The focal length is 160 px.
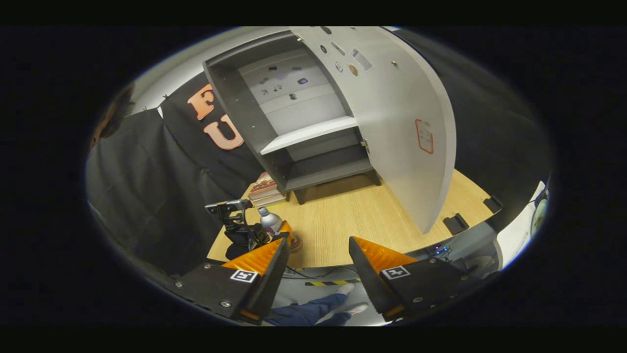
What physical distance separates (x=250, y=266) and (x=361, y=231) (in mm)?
469

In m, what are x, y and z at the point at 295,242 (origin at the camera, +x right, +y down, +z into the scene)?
(-0.072, 0.262, 0.534)

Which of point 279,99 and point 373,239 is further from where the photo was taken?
point 279,99

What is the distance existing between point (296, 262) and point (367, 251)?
472 millimetres

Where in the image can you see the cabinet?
(318, 169)

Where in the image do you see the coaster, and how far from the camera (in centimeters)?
(297, 245), 53.6 centimeters

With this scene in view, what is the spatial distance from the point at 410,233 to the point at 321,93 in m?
0.978

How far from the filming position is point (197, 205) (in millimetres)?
895

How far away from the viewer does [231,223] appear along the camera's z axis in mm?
418

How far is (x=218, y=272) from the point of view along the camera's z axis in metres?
0.067

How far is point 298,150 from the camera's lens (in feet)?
3.234

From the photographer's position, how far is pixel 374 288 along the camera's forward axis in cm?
7.4

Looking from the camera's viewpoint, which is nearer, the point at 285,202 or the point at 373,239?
the point at 373,239

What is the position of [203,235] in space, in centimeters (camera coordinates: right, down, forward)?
(-89.5, 50.2, 95.0)

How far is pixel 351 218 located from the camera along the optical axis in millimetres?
557

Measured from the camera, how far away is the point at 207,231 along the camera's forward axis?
0.974 meters

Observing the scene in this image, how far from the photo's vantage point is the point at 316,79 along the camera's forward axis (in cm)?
80.6

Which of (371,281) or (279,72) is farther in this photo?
(279,72)

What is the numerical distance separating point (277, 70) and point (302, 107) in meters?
0.329
